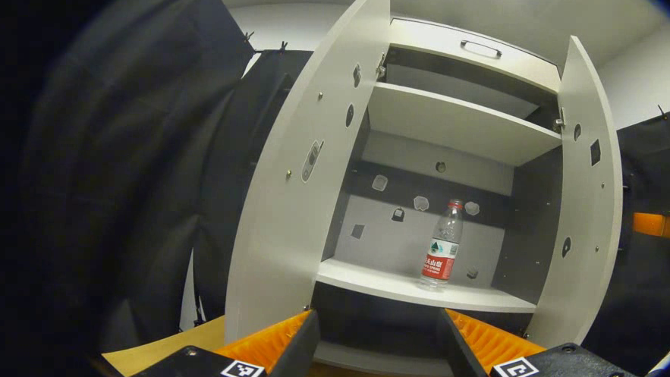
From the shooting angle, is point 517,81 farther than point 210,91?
No

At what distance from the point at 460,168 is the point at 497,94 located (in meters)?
0.287

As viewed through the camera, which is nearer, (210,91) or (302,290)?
(302,290)

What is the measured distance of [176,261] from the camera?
746mm

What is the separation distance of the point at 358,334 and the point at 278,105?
1064 millimetres

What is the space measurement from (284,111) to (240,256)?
14.8cm

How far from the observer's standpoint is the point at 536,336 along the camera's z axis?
0.865 ft

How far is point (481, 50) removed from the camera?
44.9 centimetres

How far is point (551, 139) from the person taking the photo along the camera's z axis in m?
0.396

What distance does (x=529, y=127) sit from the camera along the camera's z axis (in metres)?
0.400

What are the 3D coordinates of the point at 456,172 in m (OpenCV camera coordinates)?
(0.362, -0.058, 0.662)

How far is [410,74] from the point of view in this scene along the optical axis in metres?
0.607

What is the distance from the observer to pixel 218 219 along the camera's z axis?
90.6cm

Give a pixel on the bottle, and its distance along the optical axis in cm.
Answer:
[441, 247], 45.3 cm

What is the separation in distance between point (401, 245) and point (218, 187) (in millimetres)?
743

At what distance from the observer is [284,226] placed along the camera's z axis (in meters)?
0.251

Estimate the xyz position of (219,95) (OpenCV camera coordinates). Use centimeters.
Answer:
(-52.7, -45.6, 91.8)

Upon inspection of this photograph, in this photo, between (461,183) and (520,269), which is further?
(461,183)
